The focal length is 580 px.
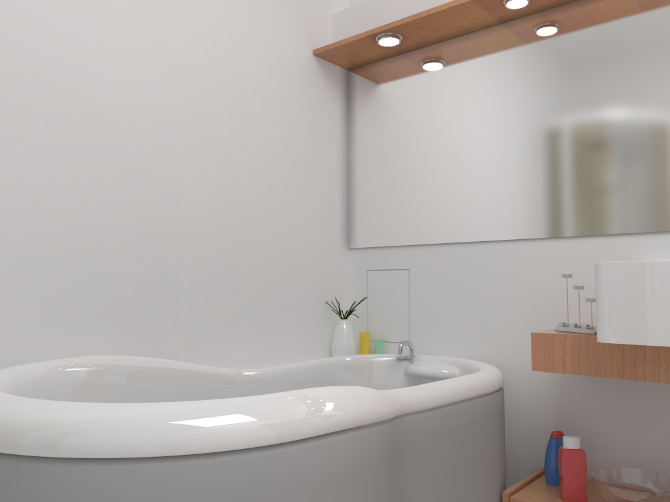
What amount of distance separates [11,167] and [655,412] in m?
2.17

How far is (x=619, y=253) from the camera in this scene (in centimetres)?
205

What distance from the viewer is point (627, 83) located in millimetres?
2048

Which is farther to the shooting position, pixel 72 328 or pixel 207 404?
pixel 72 328

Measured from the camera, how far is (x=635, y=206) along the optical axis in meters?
2.01

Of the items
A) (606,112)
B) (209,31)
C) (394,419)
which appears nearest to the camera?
(394,419)

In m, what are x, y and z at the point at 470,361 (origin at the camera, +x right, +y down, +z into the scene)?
(0.52, 0.43, 2.24)

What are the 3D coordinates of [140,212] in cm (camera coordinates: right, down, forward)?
(-66, -13, 197)

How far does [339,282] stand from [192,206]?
894mm

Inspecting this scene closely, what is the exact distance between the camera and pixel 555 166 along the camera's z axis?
2198 millimetres

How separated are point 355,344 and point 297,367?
518mm

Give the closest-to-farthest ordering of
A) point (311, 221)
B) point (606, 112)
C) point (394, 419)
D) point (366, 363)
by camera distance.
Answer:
1. point (394, 419)
2. point (606, 112)
3. point (366, 363)
4. point (311, 221)

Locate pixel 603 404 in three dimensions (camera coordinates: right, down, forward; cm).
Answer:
(95, 54, 206)

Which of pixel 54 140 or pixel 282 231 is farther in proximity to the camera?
pixel 282 231

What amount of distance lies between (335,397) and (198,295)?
1.11 meters

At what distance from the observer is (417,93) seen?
2.61m

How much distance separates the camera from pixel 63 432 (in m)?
0.94

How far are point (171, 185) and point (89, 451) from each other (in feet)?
4.19

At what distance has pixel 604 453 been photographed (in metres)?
2.05

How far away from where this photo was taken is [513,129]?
2.31 meters

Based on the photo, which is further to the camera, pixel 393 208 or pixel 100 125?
pixel 393 208

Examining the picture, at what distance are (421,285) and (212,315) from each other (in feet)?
3.05

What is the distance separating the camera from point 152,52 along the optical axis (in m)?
2.03
